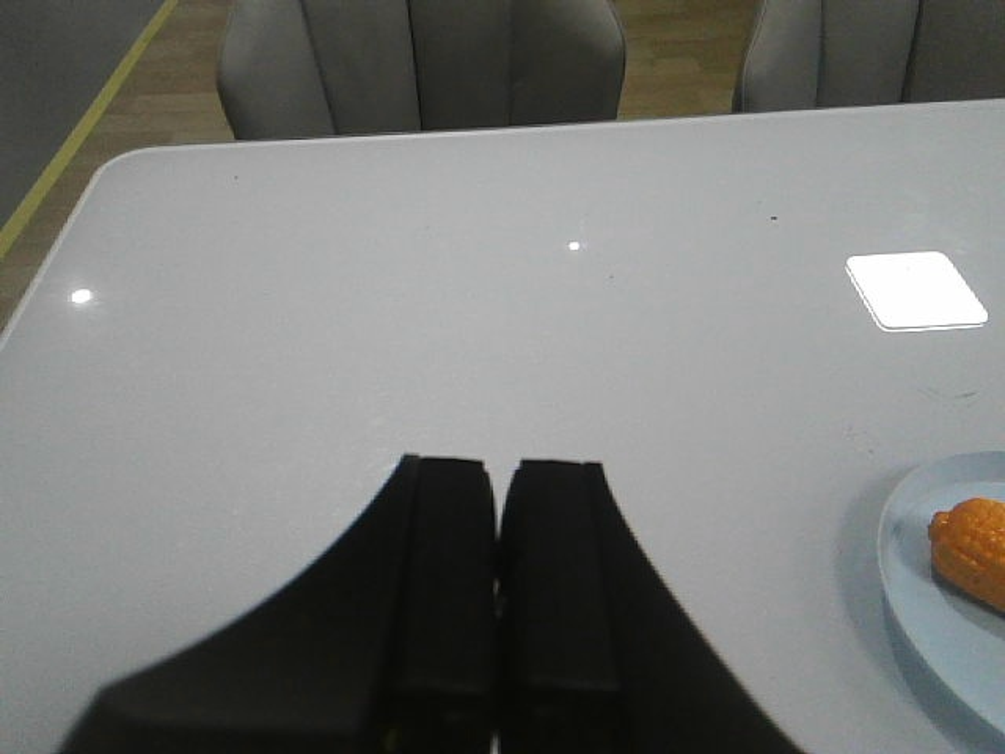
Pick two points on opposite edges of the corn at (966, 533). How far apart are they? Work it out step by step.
Actual span ≈ 4.6 cm
Edge pixels: (966, 501), (966, 591)
Apparent span = 591 - 501 = 90 px
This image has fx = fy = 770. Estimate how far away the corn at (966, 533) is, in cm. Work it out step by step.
Distance from the camera = focal length × actual span / apparent span = 770 × 4.6 / 90 = 39.4 cm
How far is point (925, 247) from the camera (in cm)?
63.7
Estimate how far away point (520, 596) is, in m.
0.08
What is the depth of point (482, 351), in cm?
56.9
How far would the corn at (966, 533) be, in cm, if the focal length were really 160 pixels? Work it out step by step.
Distance from the camera = focal length × actual span / apparent span = 160 × 4.6 / 90 = 8.2 cm
